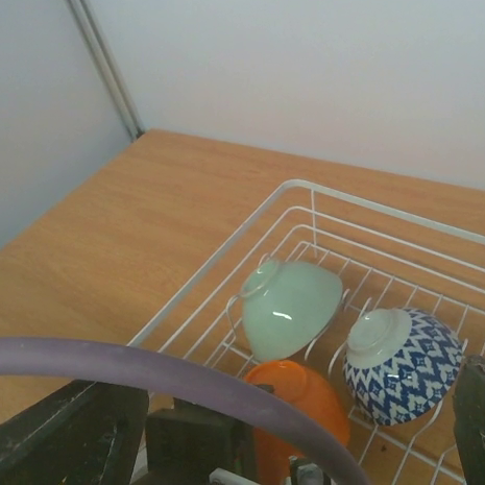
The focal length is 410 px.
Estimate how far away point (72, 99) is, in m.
0.78
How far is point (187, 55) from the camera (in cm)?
70.0
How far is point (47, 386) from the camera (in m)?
0.47
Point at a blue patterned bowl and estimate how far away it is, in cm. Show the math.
Position in the image: (403, 357)
Edges: (402, 310), (402, 422)
Span in pixels = 422 - 310 = 112 px
Real span ≈ 9.3 cm
Depth = focal length × real span / span in pixels = 410 × 9.3 / 112 = 34.0 cm
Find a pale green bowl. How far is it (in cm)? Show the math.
Position in the image: (292, 299)
Edges: (243, 314), (340, 300)
Span in pixels = √((340 - 243)² + (314 - 300)²) = 98 px
Real span ≈ 9.7 cm
Depth = focal length × real span / span in pixels = 410 × 9.7 / 98 = 40.6 cm
